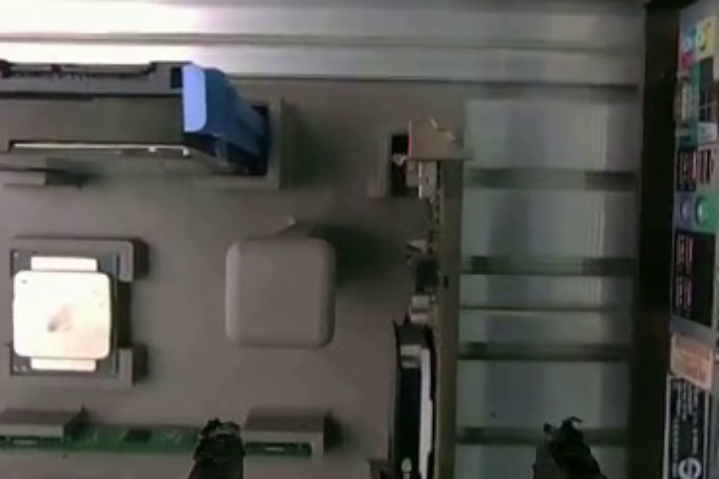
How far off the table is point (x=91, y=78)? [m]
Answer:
about 0.155 m
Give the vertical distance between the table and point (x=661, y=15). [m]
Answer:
about 0.018 m
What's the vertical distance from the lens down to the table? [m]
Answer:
about 0.353 m
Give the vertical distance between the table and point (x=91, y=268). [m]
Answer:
about 0.021 m
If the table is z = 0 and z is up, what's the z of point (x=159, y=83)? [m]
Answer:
about 0.156 m
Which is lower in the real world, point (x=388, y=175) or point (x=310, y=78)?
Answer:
point (x=310, y=78)
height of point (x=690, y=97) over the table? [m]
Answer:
about 0.033 m
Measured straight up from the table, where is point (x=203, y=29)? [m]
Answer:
about 0.000 m
